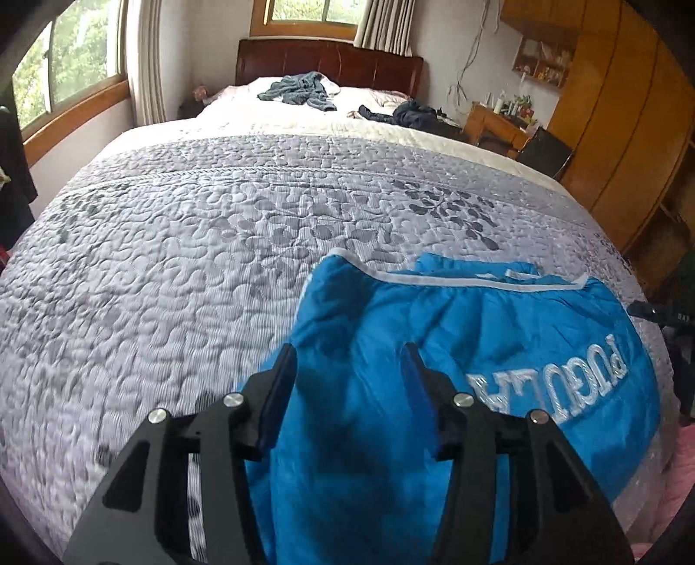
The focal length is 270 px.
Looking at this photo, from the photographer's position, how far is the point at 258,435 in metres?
0.07

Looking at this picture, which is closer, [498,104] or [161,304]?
[161,304]

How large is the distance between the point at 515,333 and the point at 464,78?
10.379 ft

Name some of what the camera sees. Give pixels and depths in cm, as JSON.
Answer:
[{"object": "bed", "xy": [173, 260], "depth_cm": 23.1}, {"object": "headboard", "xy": [329, 60], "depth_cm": 184.9}]

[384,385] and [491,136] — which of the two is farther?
[491,136]

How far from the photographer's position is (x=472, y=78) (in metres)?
2.03

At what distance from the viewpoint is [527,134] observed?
5.294 ft

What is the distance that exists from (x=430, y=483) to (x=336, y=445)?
0.05m

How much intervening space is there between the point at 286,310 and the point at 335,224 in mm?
126

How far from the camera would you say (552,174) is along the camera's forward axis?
4.496 ft

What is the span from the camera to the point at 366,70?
76.77 inches

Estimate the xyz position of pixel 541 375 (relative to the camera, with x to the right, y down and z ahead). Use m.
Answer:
(0.154, 0.071, 0.164)

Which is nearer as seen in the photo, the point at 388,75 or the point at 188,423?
the point at 188,423

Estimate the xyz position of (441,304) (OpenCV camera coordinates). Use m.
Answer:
(0.068, 0.013, 0.190)

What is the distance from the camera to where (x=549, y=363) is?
0.17 meters

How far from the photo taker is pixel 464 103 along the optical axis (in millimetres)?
2270

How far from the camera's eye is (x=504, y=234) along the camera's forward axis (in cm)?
36.0

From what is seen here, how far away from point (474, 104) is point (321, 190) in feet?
9.92
